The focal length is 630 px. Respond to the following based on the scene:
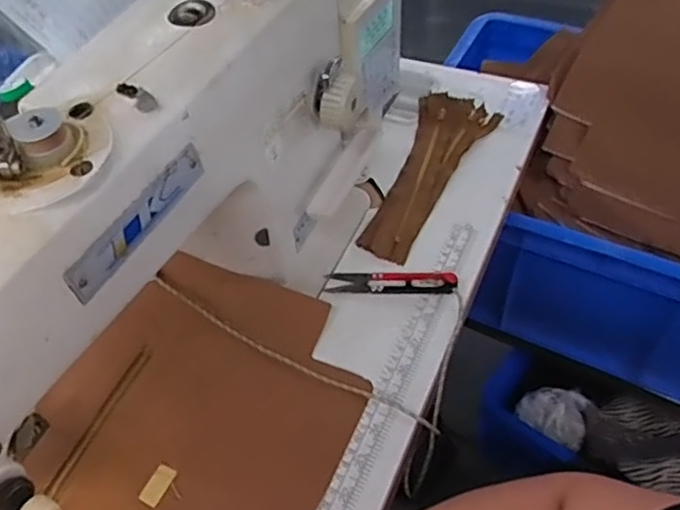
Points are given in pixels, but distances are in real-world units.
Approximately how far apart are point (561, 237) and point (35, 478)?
503mm

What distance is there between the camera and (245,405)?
453mm

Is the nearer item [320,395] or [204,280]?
[320,395]

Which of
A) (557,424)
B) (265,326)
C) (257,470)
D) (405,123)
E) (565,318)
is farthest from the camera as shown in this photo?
(557,424)

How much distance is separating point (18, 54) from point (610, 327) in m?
0.65

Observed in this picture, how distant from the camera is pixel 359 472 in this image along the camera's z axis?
1.395ft

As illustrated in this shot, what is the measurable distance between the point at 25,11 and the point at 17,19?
0.035 ft

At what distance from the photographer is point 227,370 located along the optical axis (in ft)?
1.54

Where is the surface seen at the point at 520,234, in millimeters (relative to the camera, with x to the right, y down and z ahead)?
(180, -21, 654)

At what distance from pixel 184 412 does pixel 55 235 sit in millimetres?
203

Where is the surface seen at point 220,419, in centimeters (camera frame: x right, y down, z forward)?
(-8.6, 11.8, 44.7)

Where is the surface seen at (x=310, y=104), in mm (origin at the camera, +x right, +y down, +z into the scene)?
(-22, -110, 460)

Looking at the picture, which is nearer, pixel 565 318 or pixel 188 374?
pixel 188 374

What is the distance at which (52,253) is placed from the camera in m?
0.29

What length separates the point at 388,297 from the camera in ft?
1.66

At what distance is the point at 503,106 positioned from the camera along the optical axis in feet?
2.08

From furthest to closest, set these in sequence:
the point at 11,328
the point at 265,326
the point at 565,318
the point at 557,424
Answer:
the point at 557,424, the point at 565,318, the point at 265,326, the point at 11,328

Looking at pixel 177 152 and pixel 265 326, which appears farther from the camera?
pixel 265 326

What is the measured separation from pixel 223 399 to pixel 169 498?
0.08 metres

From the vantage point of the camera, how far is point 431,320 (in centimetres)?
49.8

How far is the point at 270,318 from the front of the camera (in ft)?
1.61

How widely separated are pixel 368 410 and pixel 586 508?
6.14 inches

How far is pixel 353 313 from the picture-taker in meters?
0.49
